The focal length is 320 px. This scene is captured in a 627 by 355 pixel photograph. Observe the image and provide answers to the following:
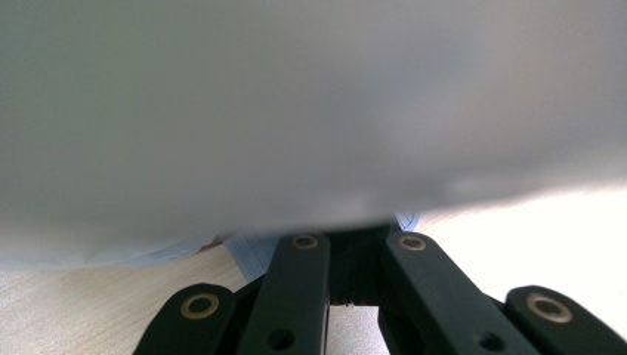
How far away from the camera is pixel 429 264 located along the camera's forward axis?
0.067 meters

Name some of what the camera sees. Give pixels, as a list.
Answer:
- white bag (311, 111)

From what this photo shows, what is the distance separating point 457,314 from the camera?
53 millimetres

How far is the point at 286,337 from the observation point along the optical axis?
5.1cm

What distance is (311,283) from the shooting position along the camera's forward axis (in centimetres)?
6.2
